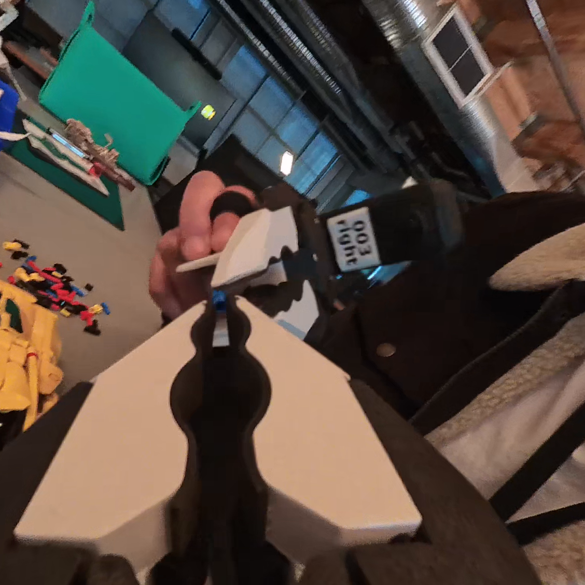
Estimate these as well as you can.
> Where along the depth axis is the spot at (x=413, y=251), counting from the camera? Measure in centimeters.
28.2 cm from the camera.
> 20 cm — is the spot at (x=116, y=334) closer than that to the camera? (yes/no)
no
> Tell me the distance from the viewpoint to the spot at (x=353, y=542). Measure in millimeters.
Roughly 62 mm.
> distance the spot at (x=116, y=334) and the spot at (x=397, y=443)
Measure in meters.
0.408 m
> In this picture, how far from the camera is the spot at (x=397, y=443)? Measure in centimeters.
Roughly 8.1 cm from the viewpoint.
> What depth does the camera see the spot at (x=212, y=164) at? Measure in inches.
About 58.9 in.
